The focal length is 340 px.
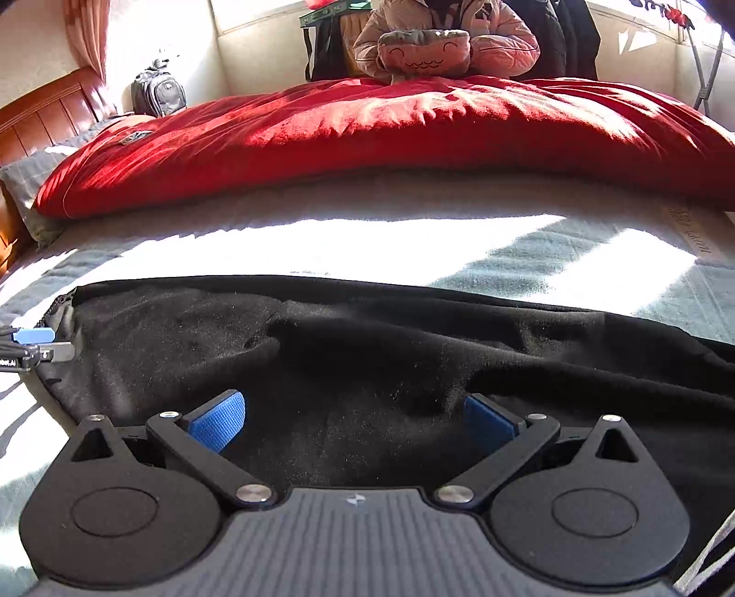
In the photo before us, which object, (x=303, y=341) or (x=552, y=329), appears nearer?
(x=552, y=329)

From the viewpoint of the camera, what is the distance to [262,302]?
0.30 m

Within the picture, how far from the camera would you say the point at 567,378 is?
0.18 m

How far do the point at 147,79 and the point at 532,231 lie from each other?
184.8 centimetres

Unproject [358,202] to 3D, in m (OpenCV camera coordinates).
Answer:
(-0.001, -0.142, 0.410)

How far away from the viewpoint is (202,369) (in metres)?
0.25

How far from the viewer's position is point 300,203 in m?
0.44

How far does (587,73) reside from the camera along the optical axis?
1.06 metres

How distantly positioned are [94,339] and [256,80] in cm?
226.0

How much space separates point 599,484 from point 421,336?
0.18 meters

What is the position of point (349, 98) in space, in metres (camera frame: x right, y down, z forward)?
(-0.018, -0.400, 0.535)

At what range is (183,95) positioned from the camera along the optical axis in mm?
1351

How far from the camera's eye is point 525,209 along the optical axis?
1.149 feet

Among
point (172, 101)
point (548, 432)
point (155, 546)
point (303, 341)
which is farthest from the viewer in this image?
point (172, 101)

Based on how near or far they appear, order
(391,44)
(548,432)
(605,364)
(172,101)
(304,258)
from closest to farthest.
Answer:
(548,432), (605,364), (304,258), (391,44), (172,101)

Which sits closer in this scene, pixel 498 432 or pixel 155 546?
pixel 155 546

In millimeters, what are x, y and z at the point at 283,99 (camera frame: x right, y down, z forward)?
(-169, -489, 645)

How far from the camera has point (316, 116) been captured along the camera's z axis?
457 mm

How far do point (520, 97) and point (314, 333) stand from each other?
0.45m

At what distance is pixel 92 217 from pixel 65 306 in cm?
48.1

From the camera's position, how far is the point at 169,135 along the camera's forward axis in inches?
24.67

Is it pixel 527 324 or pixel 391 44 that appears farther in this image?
pixel 391 44

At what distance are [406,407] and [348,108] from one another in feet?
1.50
